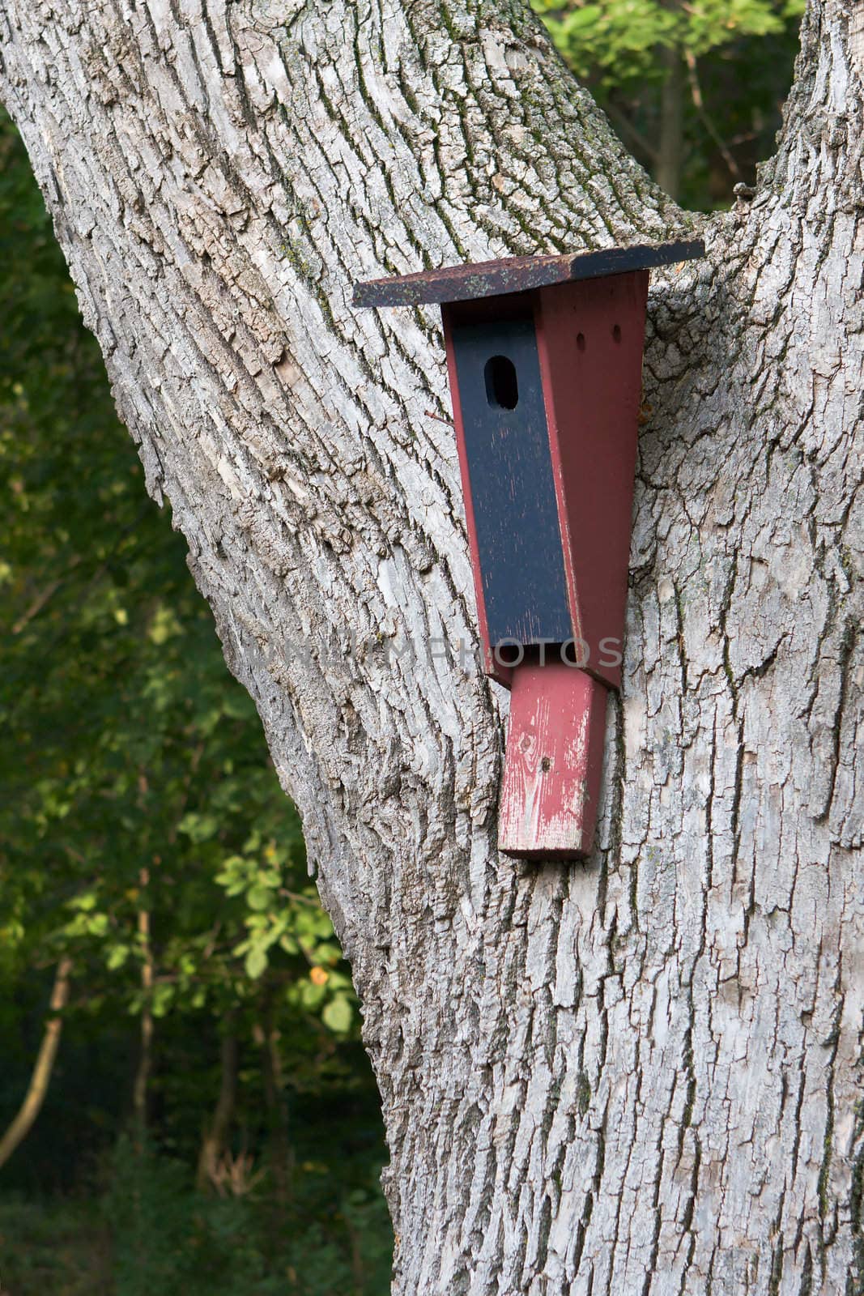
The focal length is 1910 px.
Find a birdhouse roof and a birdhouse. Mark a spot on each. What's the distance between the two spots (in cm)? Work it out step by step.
Birdhouse roof: pixel (520, 272), depth ≈ 188.2 cm
Birdhouse: pixel (546, 505), depth ≈ 199.4 cm
Difference across the image ≈ 22.2 cm
Depth difference = 199.4 − 188.2 = 11.2 cm
Total distance = √(difference across the image² + depth difference²) = √(22.2² + 11.2²) = 24.9 cm
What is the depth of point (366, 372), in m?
2.21
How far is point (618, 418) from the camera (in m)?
2.05
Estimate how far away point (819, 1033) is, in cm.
185.6
